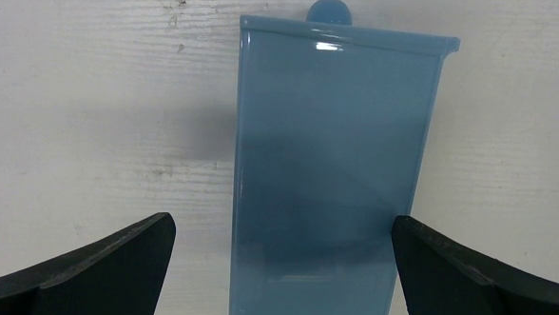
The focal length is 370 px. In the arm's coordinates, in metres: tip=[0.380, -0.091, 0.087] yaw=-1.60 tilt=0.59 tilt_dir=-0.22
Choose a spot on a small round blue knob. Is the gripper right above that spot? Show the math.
Small round blue knob: at (329, 9)
Where the gripper would land: (282, 222)
Gap right in the picture ~ 0.029 m
Gap up in the picture ~ 0.086 m
Picture right, in the arm's axes = (cos(yaw), sin(yaw)) = (cos(-1.60), sin(-1.60)) = (-0.029, -1.000)
Picture up, in the arm's axes = (-sin(yaw), cos(yaw)) = (1.000, -0.029)
Move = gap right * picture right + gap up * picture up = 0.029 * (-0.029, -1.000) + 0.086 * (1.000, -0.029) = (0.085, -0.031) m
Goal = tip + move = (0.380, -0.091) + (0.085, -0.031) = (0.465, -0.122) m
Distance to move = sqrt(0.085**2 + (-0.031)**2) = 0.090 m
Lined up (within 0.02 m)? 0.090 >= 0.02, so no
